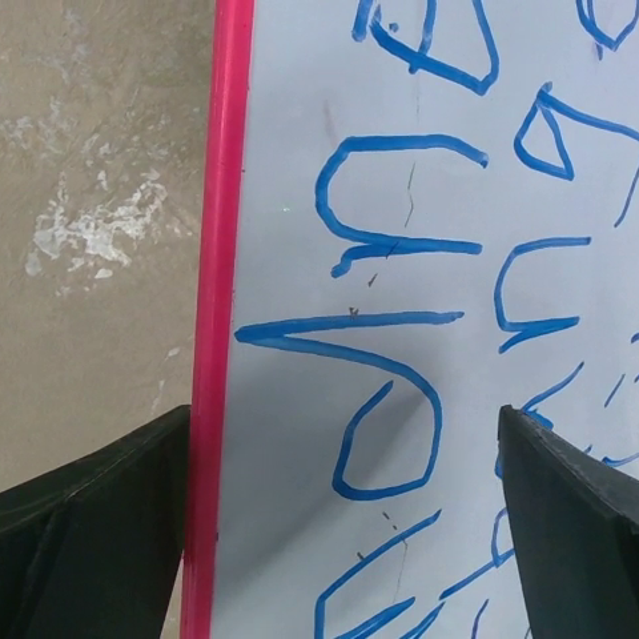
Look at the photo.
how far from the board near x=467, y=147 are the gripper tips right now
Give it in centimetres. Digits only.
8.0
